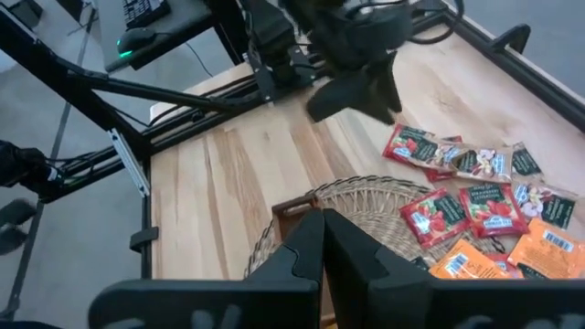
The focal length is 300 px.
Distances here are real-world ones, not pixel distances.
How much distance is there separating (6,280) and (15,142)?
149.1 cm

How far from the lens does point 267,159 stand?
58.2cm

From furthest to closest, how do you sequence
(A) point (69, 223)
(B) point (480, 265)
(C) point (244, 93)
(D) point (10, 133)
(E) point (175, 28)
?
(D) point (10, 133)
(A) point (69, 223)
(E) point (175, 28)
(C) point (244, 93)
(B) point (480, 265)

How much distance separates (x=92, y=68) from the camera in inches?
110.80

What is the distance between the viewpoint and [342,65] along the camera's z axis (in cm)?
34.9

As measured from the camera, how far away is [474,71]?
54.6 centimetres

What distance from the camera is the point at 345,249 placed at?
0.074 metres

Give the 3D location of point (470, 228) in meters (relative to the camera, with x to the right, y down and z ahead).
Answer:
(0.243, 0.086, 0.405)

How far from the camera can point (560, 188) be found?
40.1 centimetres

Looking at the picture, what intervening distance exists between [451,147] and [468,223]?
130 millimetres

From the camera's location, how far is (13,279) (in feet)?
5.688

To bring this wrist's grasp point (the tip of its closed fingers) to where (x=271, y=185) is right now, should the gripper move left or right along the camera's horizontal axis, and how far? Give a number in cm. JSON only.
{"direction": "left", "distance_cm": 5.3}

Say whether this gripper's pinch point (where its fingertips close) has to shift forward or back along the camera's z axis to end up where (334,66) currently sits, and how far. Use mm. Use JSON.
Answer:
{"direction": "forward", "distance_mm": 248}

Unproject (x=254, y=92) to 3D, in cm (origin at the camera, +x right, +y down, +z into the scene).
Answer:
(-9.1, -17.0, 68.8)

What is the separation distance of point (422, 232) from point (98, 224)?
1.949 meters

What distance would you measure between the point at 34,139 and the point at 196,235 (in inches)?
115.67

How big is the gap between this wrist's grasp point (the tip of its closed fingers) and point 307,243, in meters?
0.034

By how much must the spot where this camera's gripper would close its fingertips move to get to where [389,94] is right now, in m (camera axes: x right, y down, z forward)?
(0.115, -0.112, 0.276)

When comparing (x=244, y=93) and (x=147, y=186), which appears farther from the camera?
(x=244, y=93)

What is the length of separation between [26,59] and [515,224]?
29.66 inches

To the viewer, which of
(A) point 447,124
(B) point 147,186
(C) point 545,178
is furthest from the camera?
(B) point 147,186

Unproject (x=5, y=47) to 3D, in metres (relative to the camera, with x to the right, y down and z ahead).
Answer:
(-0.426, -0.176, 0.436)

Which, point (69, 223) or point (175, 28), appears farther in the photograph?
point (69, 223)

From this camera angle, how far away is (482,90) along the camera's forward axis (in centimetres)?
51.9

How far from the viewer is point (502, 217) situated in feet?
1.305

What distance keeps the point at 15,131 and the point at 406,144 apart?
3.593 m
